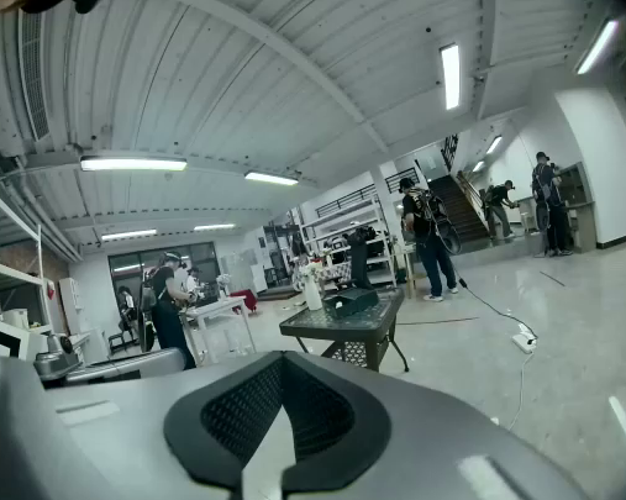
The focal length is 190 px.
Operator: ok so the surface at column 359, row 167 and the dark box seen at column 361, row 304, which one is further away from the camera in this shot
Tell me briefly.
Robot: The surface at column 359, row 167, by depth.
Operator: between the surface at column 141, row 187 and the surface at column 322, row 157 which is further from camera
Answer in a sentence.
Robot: The surface at column 322, row 157 is further away.
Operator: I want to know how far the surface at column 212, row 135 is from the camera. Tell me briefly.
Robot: Looks like 6.7 ft.
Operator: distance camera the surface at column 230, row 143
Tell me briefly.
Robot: Approximately 7.7 ft.
